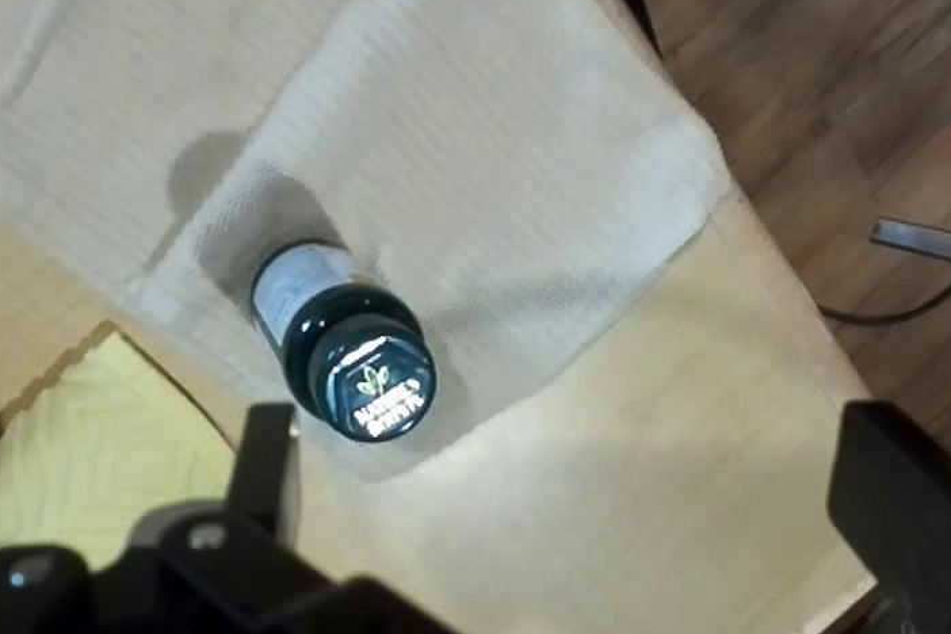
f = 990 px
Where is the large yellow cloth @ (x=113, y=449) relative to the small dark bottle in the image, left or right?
left
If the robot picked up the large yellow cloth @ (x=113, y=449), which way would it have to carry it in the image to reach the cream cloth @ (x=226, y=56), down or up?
up
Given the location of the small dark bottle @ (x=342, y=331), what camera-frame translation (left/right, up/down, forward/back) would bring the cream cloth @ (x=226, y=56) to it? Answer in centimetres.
4.5 to the right / 10.3 down / 5.5 back
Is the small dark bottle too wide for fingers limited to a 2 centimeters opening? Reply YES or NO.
YES
